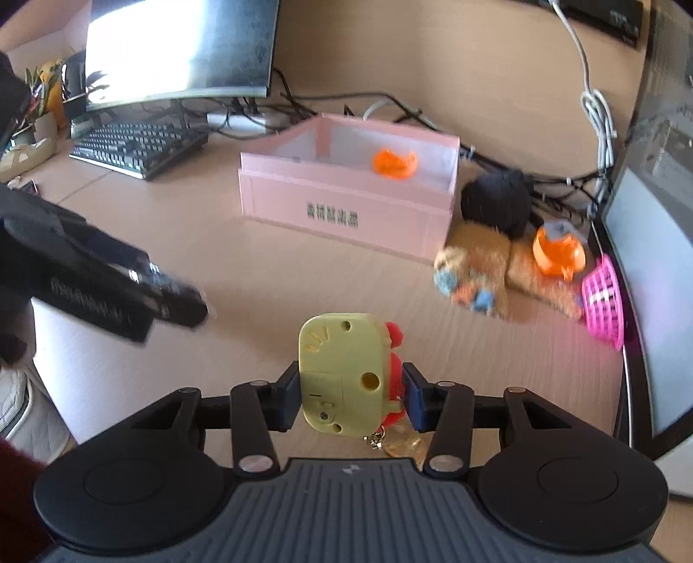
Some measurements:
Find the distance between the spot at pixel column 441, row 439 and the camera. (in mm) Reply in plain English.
From the viewpoint of this photo, the spot at pixel column 441, row 439 is 66 mm away.

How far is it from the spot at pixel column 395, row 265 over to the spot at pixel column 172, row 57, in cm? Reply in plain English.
The actual distance between the spot at pixel column 395, row 265 and the spot at pixel column 172, row 57 is close to 61.4 cm.

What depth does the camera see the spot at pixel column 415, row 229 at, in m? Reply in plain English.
The range from the camera to the spot at pixel column 415, row 229 is 0.263 m.

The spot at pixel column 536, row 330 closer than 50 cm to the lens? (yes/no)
yes

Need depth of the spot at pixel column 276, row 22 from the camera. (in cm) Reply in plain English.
The spot at pixel column 276, row 22 appears at a camera distance of 34.1 cm.

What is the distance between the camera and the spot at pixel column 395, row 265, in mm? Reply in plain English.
Measured from the camera, the spot at pixel column 395, row 265 is 273 mm away.

